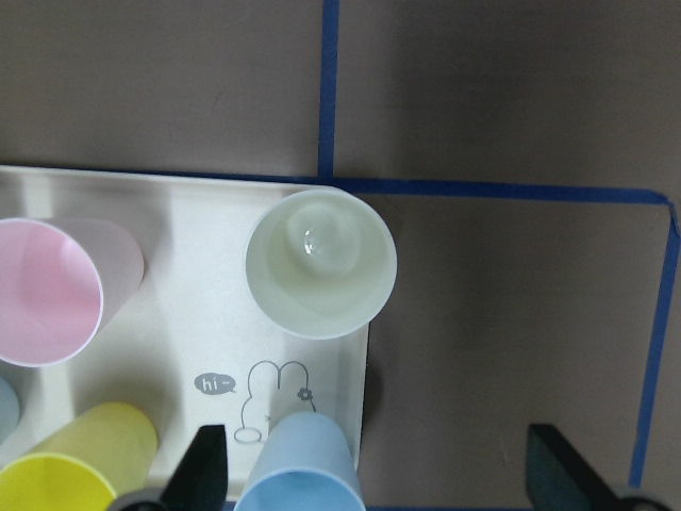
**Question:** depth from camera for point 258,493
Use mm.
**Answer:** I'd say 313 mm.

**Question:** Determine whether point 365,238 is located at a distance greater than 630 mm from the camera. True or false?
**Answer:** False.

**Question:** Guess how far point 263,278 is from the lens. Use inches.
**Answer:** That's 10.9 in.

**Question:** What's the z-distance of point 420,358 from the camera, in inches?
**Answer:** Its depth is about 13.7 in.

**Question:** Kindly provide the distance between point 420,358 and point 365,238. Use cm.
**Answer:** I get 9.7 cm.

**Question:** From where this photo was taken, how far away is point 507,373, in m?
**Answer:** About 0.352 m from the camera.

